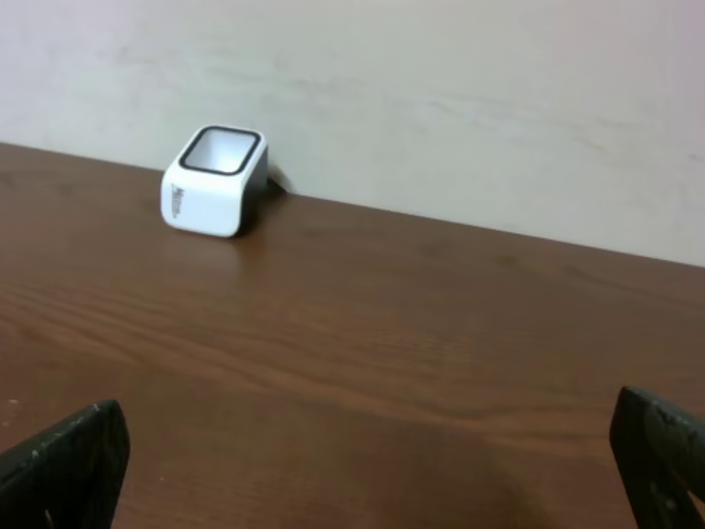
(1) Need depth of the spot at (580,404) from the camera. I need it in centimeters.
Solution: About 34.6 centimeters
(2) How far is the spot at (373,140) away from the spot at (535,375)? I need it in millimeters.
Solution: About 345 millimeters
